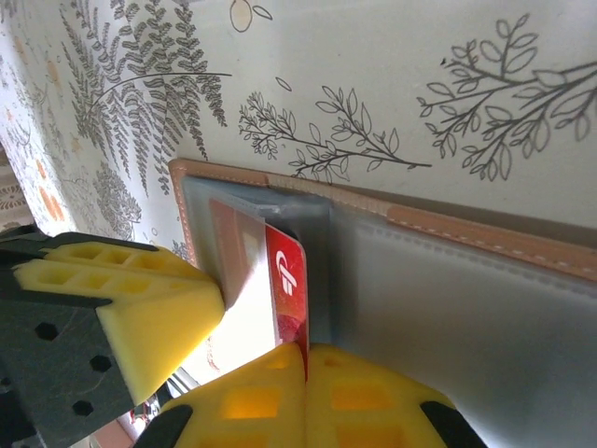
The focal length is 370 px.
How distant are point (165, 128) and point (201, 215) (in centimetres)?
3.9

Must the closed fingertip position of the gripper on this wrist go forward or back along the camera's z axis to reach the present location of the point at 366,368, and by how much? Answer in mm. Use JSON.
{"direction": "back", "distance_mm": 18}

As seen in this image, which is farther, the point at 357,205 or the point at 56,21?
the point at 56,21

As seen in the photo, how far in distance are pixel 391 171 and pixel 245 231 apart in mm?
47

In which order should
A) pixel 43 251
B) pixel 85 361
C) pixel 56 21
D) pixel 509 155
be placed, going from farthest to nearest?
pixel 56 21 → pixel 43 251 → pixel 85 361 → pixel 509 155

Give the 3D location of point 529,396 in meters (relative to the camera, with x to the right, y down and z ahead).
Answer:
(0.046, 0.035, 0.073)

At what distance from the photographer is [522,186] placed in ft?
0.203

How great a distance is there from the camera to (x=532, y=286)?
0.065m

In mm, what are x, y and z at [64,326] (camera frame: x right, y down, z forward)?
(-68, 29, 103)

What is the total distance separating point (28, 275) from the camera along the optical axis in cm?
11.2

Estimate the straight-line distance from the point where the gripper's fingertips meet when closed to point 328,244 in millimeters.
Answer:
31

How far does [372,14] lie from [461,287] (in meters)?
0.057

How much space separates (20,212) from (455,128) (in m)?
0.657

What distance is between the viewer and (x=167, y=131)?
5.59 inches

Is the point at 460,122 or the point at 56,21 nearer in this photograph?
the point at 460,122

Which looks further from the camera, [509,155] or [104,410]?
[104,410]

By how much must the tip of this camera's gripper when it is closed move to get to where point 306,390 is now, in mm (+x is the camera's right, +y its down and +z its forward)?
(0, -4, -25)

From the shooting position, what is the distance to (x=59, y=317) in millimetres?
102

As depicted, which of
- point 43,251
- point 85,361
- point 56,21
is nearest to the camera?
point 85,361

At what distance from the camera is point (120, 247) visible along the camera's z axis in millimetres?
142

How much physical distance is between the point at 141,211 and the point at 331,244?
0.136m

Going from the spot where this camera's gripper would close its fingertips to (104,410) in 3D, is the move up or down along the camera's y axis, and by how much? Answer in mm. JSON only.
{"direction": "down", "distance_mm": 23}

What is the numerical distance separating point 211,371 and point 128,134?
0.132 metres

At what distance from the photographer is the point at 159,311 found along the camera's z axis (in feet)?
0.372

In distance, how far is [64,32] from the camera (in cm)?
17.7

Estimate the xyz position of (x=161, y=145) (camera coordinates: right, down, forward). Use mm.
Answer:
(-57, -32, 150)

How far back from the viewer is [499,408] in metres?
0.079
